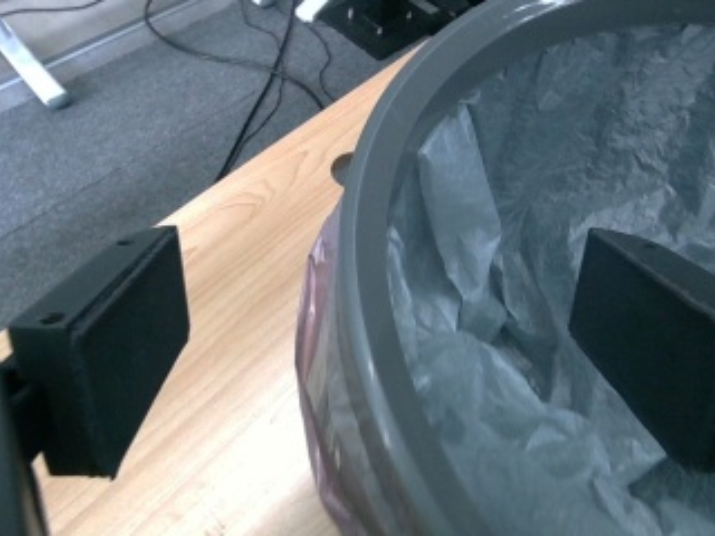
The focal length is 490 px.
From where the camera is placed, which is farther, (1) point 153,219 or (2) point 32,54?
(2) point 32,54

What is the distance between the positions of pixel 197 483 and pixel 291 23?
1.600 metres

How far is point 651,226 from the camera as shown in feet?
0.664

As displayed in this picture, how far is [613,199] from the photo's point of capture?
0.206 metres

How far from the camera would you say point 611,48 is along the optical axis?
0.600 ft

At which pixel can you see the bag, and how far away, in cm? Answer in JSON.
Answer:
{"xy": [597, 146], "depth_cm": 20.1}

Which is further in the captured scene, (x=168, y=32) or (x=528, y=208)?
(x=168, y=32)

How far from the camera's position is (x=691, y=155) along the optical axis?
0.195 metres

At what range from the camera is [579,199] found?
0.207 m

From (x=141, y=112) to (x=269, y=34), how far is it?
50.1cm

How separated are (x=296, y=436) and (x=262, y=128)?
1.148m

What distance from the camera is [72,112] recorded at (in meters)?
1.354

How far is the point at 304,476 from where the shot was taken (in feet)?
1.137

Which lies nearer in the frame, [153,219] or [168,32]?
[153,219]

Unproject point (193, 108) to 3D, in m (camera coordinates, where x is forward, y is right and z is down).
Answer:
(1.386, -0.475, -0.462)

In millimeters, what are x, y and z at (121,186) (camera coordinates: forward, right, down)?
(1233, -608, -210)

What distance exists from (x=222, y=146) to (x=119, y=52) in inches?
20.99

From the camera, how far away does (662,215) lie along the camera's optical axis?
202 mm
